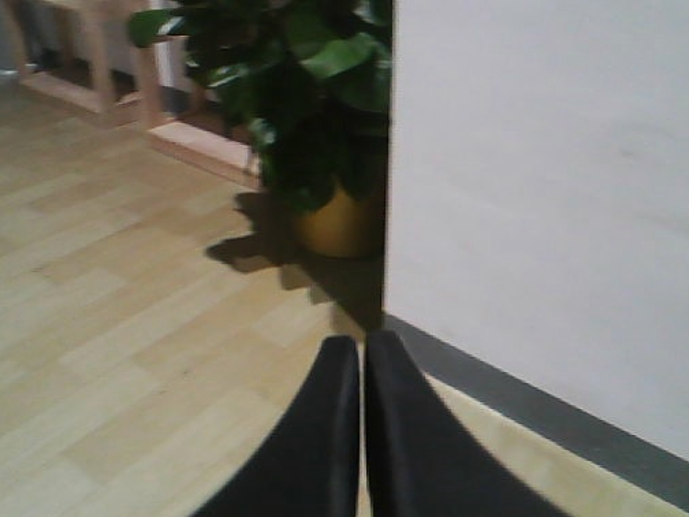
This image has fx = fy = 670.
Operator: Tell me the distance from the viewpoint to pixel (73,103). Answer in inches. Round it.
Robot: 110 inches
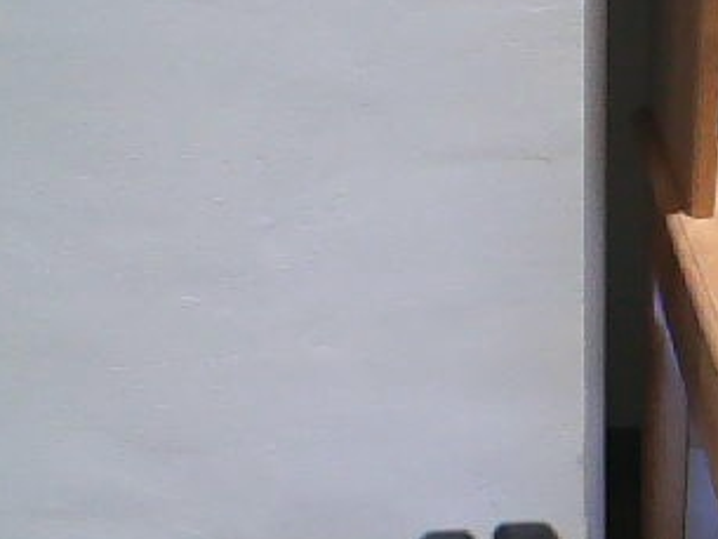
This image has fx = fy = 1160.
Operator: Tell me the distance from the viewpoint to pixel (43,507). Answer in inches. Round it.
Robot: 34 inches
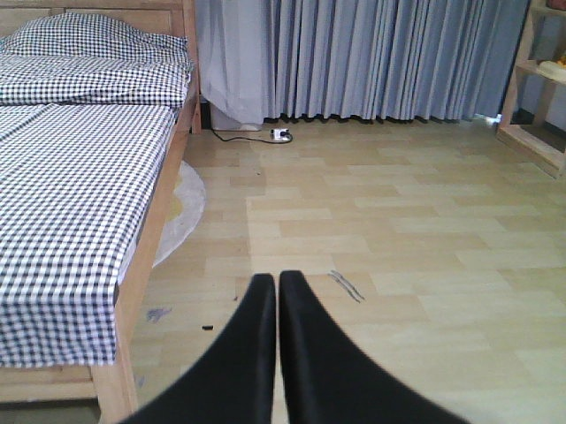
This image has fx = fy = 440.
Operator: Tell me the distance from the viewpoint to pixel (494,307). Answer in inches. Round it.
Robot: 59 inches
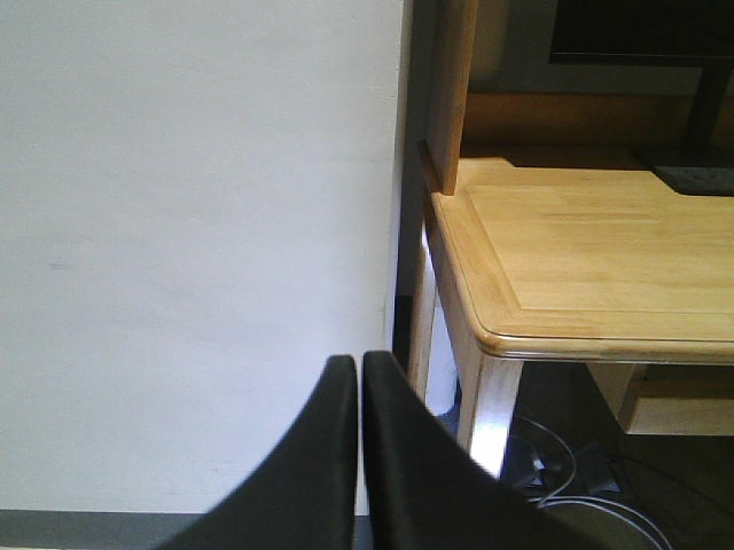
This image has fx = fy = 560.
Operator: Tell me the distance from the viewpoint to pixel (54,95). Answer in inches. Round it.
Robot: 26 inches
